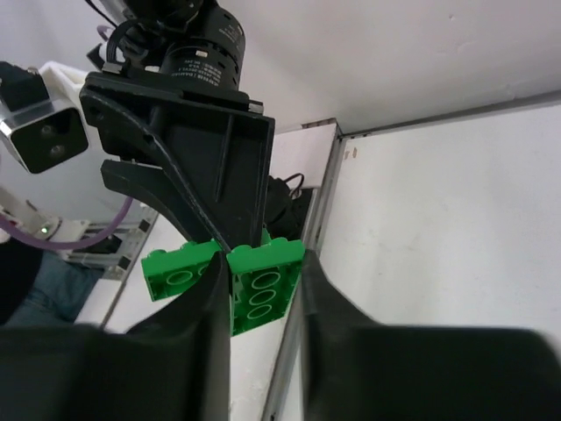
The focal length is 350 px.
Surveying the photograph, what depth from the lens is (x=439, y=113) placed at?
0.776 m

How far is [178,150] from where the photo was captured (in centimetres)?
18.3

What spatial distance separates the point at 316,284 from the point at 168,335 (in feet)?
0.158

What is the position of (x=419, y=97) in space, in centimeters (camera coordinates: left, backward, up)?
(-30.1, -75.4, 25.2)

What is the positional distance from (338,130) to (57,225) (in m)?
0.881

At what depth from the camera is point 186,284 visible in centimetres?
16.8

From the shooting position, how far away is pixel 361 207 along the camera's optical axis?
662mm

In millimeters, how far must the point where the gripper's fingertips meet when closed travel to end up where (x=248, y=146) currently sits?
75

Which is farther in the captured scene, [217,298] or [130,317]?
[130,317]

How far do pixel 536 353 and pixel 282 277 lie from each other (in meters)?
0.122

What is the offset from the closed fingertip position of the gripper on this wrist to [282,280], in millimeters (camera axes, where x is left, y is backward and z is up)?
(-5, -2, -10)

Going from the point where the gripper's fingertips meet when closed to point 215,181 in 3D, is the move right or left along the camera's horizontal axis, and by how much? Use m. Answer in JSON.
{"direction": "left", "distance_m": 0.030}

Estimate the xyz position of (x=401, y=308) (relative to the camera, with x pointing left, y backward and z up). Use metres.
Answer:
(-0.178, -0.518, -0.143)

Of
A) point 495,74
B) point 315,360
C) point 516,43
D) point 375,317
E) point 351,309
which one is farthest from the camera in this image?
point 495,74

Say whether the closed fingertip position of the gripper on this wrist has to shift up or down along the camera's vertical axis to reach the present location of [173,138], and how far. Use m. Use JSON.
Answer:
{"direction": "up", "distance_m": 0.059}

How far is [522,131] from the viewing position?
1.931 ft

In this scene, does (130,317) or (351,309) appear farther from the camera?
(130,317)

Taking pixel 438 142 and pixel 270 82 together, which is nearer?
pixel 438 142

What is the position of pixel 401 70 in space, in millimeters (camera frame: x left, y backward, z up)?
(-246, -708, 293)

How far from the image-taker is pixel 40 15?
0.770 meters

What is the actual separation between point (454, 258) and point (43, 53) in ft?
3.427

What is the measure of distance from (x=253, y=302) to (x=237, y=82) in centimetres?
16.2

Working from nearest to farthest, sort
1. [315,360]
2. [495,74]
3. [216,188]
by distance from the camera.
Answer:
[315,360] < [216,188] < [495,74]

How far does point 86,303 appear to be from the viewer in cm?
92.8

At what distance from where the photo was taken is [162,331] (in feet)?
0.225

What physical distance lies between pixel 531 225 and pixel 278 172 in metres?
0.516

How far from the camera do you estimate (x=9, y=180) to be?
1088mm
